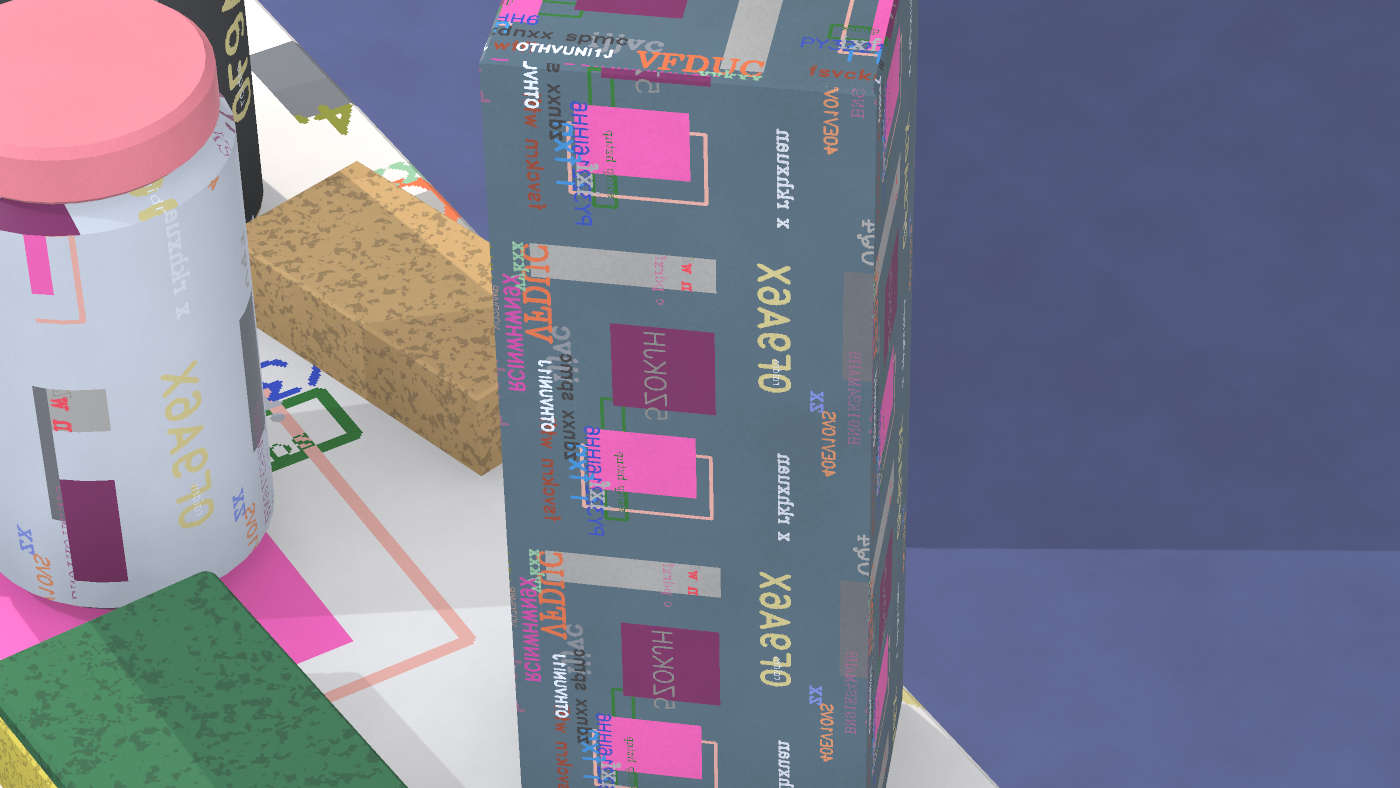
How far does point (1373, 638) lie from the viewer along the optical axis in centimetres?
196.3

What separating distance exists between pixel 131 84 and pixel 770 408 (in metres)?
0.180

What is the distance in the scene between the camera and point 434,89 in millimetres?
2327

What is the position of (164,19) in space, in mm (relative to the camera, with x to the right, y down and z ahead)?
(-119, -83, 913)

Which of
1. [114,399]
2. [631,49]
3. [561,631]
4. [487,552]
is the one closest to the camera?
[631,49]

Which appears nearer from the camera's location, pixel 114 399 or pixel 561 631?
pixel 561 631

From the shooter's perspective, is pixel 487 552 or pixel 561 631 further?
pixel 487 552

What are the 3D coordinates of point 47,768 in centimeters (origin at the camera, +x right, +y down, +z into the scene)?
(-13.9, 8.0, 87.7)

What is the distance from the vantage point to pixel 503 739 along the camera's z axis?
926 mm

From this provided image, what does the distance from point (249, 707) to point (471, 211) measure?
1.361 m

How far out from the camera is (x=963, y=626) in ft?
6.477

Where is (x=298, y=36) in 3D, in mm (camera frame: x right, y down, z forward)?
(-231, -206, 2371)

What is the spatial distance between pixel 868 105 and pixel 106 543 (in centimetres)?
26.7

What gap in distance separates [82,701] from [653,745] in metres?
0.127

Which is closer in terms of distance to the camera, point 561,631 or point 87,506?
point 561,631

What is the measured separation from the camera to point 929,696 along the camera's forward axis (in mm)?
1937

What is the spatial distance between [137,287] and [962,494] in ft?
3.875

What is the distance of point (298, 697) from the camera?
89.0cm

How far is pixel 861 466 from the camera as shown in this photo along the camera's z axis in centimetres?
80.6

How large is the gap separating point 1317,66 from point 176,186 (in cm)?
151.8

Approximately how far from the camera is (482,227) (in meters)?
2.226

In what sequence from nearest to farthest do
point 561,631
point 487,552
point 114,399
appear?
point 561,631 → point 114,399 → point 487,552

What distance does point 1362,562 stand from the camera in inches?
78.96
